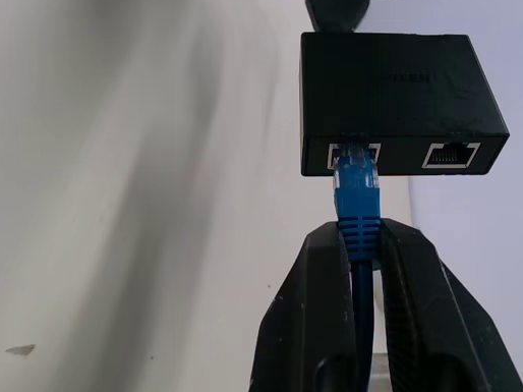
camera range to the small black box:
4.5 inches
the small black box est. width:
2.2 inches
